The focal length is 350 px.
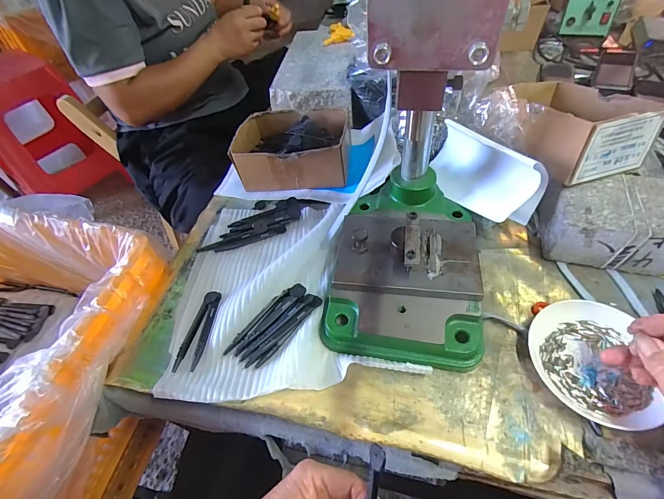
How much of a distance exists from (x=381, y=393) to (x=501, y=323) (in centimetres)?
15.2

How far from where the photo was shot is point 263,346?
356mm

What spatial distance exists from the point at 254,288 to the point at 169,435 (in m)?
0.626

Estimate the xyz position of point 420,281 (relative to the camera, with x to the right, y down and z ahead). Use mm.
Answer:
(90, 33, 352)

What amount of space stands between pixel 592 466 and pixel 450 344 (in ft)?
0.461

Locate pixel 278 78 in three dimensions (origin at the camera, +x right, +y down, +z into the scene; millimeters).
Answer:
(-91, -290, 588)

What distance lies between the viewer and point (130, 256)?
1.380 ft

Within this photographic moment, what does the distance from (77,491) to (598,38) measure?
3.642 feet

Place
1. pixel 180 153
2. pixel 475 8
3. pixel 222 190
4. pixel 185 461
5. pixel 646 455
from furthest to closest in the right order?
pixel 180 153 → pixel 222 190 → pixel 185 461 → pixel 646 455 → pixel 475 8

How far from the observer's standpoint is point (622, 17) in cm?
75.6

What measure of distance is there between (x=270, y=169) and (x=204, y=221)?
0.123 meters

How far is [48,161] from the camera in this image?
121.8cm

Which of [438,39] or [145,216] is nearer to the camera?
[438,39]

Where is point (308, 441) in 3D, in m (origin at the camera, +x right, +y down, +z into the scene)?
(-0.023, 0.181, 0.327)

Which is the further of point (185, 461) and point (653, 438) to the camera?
point (185, 461)

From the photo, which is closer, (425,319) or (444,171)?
(425,319)

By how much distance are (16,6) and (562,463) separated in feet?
5.262

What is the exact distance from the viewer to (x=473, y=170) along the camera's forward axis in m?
0.446

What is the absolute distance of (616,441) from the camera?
11.38 inches

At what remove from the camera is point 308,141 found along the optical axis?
0.504 metres

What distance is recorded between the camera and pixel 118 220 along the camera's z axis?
1.215 meters

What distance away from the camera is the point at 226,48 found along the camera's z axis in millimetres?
658

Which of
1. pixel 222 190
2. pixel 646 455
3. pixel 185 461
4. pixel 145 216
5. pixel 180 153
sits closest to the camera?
pixel 646 455
